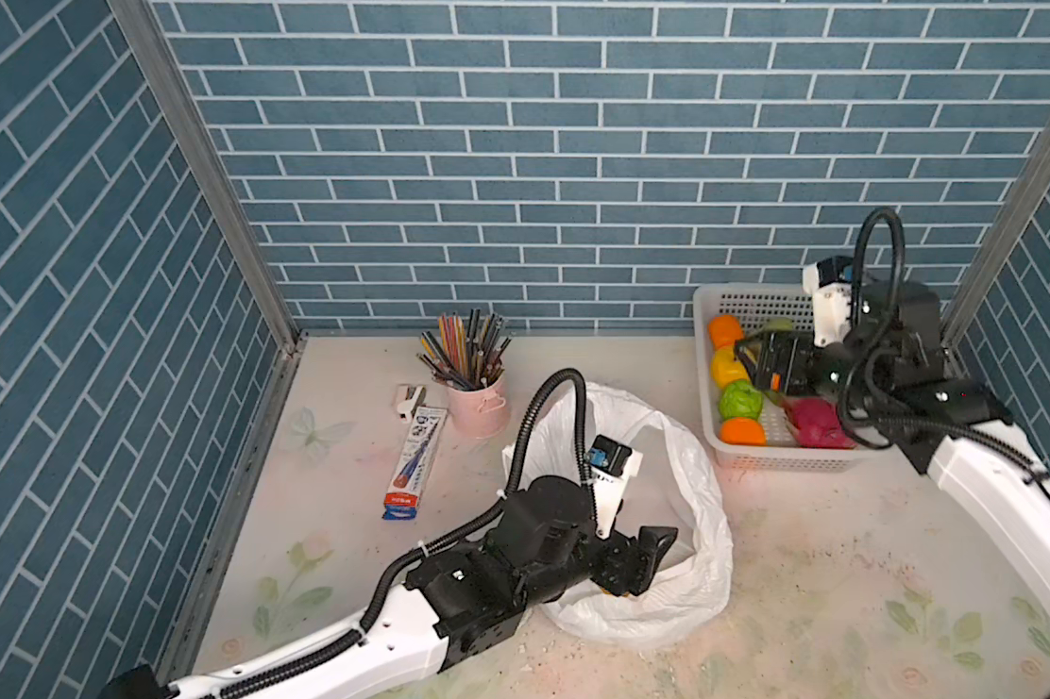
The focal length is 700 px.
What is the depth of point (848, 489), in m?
1.031
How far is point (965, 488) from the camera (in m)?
0.546
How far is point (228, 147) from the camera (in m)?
0.992
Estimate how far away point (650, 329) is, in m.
1.286
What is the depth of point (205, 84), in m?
0.925
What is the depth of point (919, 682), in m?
0.857
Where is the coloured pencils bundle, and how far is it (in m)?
(453, 348), 1.030 m
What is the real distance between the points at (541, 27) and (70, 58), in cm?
52.4
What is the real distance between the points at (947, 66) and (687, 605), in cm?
77.2
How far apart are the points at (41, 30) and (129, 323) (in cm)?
31.6
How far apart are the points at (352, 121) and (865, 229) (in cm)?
70.1
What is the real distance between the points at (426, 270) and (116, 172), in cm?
44.9
